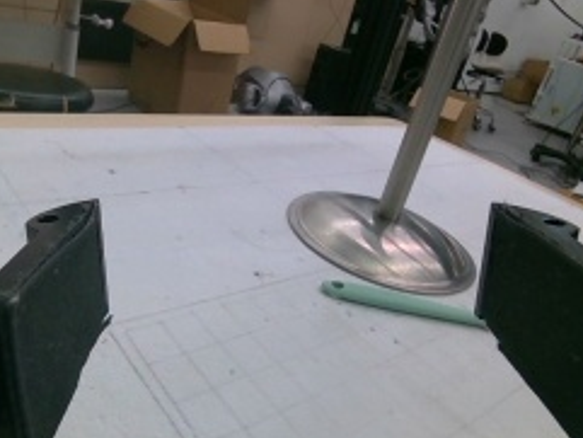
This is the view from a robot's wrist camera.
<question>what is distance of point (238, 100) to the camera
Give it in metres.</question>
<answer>2.70 m</answer>
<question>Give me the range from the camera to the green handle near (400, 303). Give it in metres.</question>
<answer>0.34 m</answer>
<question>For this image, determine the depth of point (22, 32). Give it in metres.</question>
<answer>1.82 m</answer>
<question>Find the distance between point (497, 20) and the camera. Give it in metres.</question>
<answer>4.23 m</answer>
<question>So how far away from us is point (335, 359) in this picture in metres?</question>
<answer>0.28 m</answer>
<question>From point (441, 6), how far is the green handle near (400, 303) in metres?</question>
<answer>3.61 m</answer>
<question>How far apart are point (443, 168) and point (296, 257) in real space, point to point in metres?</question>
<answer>0.36 m</answer>
